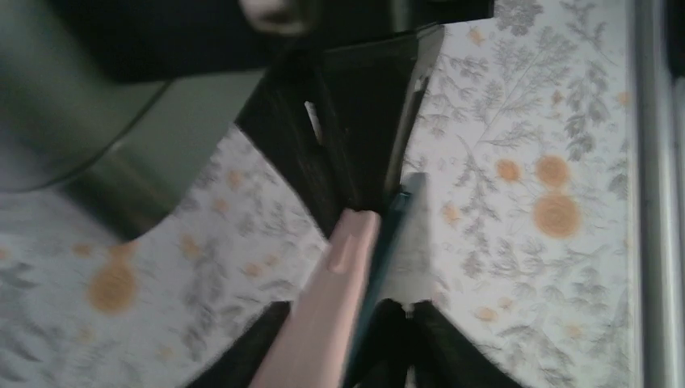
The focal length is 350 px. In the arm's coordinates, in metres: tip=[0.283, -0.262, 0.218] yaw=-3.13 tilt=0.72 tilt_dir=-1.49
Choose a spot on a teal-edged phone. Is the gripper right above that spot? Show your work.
Teal-edged phone: at (390, 242)
Going straight down, the gripper lands at: (367, 301)
Error right in the picture: about 0.012 m
Error up in the picture: about 0.022 m
Picture right, in the arm's axes = (cos(yaw), sin(yaw)) = (cos(-3.13), sin(-3.13)) = (-1.000, -0.012)
Picture up, in the arm's axes = (-sin(yaw), cos(yaw)) = (0.012, -1.000)
Move = error right * picture right + error up * picture up = 0.012 * (-1.000, -0.012) + 0.022 * (0.012, -1.000) = (-0.012, -0.022) m
Goal = tip + move = (0.283, -0.262) + (-0.012, -0.022) = (0.271, -0.284) m
Length of the move = sqrt((-0.012)^2 + (-0.022)^2) = 0.025 m
Lined up (within 0.02 m)? 0.025 >= 0.02, so no
